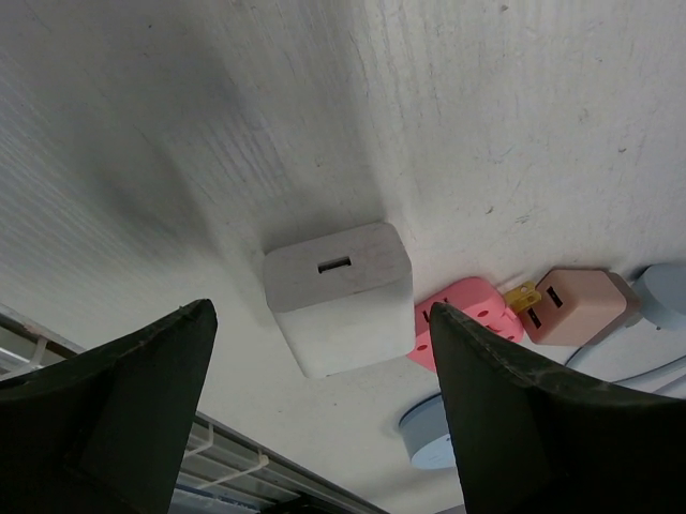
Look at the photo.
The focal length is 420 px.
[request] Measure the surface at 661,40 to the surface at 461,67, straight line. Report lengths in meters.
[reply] Estimated: 0.068 m.
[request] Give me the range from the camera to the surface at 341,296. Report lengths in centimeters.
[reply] Somewhere near 14.9 cm.
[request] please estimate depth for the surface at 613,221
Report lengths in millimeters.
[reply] About 201 mm from the camera.
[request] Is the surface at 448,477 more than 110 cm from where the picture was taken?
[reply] no
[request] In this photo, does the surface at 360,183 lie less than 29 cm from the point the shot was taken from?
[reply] yes
